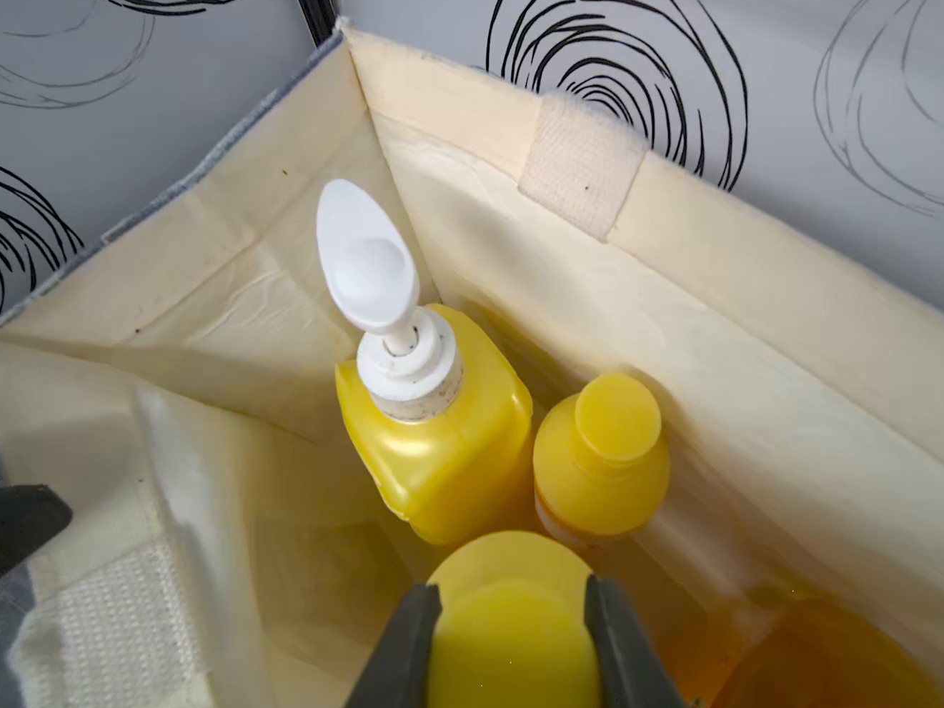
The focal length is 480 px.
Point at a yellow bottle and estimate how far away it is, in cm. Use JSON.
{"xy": [434, 399], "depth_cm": 16.6}
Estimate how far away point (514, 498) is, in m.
0.214
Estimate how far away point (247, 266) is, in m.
0.174
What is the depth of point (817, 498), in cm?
15.7
